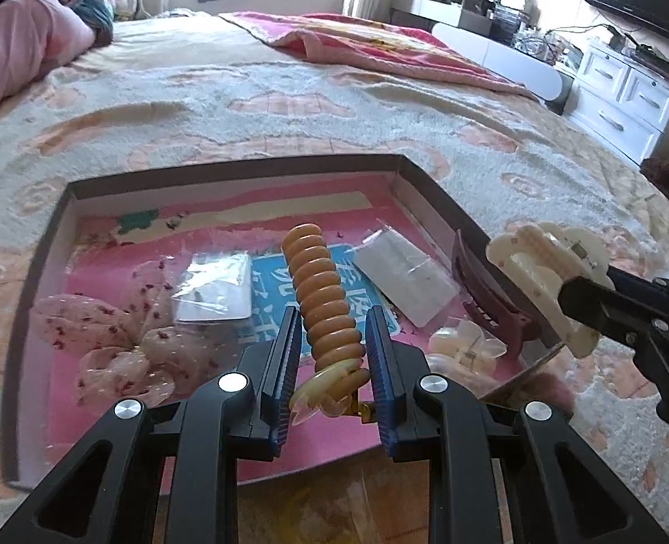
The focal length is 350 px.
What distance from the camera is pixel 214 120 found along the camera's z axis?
38.4 cm

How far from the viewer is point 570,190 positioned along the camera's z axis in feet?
1.339

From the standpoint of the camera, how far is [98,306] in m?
0.149

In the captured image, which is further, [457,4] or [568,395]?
[457,4]

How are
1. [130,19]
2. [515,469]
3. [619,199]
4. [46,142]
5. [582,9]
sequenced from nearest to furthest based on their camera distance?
[515,469]
[46,142]
[619,199]
[582,9]
[130,19]

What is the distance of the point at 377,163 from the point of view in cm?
30.7

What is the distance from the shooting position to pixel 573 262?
0.410 ft

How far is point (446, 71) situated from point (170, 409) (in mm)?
903

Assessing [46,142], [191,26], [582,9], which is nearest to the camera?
[46,142]

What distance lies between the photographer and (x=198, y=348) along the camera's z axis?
0.157m

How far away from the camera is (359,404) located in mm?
105

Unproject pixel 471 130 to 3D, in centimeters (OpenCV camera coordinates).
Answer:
(22.3, -22.2, 49.5)

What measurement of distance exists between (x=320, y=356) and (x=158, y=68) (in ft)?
2.213

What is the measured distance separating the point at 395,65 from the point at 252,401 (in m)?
0.778

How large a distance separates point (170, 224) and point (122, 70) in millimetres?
537

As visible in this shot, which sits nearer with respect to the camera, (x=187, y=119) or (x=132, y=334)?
(x=132, y=334)

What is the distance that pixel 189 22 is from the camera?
1.014 metres

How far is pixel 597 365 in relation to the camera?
0.669ft

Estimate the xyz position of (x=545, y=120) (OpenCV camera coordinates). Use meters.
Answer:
(0.538, -0.367, 0.697)

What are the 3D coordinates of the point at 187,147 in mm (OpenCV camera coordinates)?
(-160, -132, 336)

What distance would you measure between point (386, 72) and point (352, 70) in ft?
0.372

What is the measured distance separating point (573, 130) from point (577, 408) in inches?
33.48

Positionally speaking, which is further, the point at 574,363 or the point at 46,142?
the point at 46,142
